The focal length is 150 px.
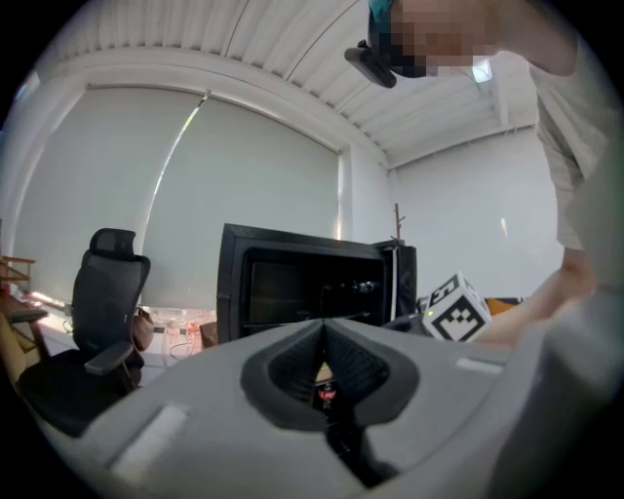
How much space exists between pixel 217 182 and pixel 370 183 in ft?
5.68

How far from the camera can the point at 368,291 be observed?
36.3 centimetres

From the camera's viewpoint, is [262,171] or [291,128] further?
[291,128]

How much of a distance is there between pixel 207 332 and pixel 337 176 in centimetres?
199.0

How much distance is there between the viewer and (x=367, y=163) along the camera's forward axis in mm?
1824

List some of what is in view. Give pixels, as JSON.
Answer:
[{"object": "fridge", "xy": [313, 284]}]

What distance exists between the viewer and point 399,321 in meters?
0.22

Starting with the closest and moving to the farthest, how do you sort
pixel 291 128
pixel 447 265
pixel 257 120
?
1. pixel 257 120
2. pixel 291 128
3. pixel 447 265

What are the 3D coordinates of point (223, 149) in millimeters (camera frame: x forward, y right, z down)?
(973, -779, -825)

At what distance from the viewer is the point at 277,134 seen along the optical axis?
1273 millimetres

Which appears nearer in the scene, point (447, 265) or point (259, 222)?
point (259, 222)

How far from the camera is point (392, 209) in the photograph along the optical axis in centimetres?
214.2

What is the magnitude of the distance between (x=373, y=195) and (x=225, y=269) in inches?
78.83

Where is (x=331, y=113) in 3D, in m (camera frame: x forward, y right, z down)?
(1.363, 0.165, -1.578)

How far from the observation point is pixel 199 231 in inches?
34.54

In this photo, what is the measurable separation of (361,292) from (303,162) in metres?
1.51

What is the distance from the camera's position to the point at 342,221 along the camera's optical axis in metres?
1.61

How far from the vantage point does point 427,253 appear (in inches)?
68.06
